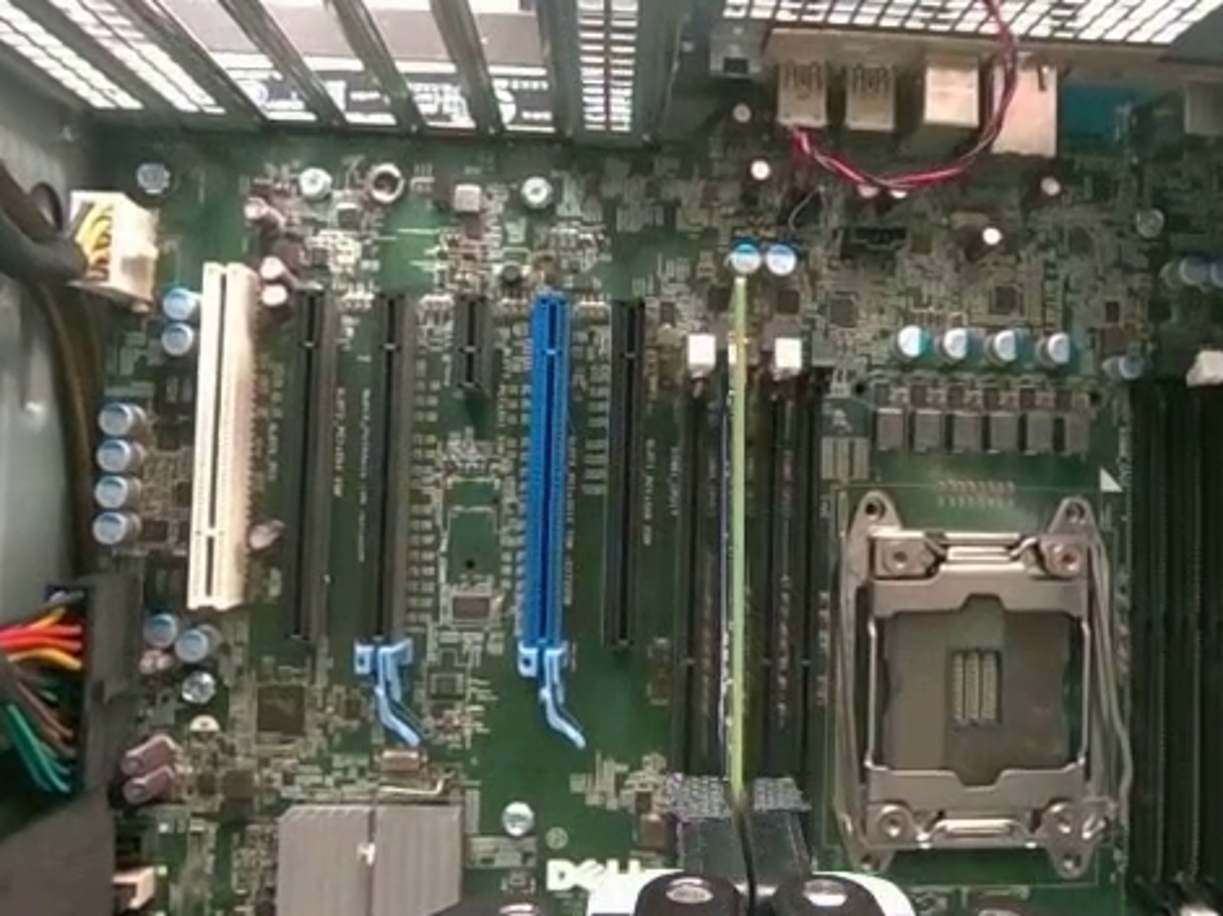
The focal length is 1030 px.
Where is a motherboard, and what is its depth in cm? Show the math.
Position in the image: (550, 482)
Edge pixels: (144, 584), (1131, 535)
Span in pixels = sqrt((1131 - 144)^2 + (584 - 535)^2) = 988 px
True span ≈ 26.3 cm
Distance = focal length * true span / span in pixels = 1030 * 26.3 / 988 = 27.4 cm
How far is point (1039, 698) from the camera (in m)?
0.276
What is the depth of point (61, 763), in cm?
23.4
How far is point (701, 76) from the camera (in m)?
0.266
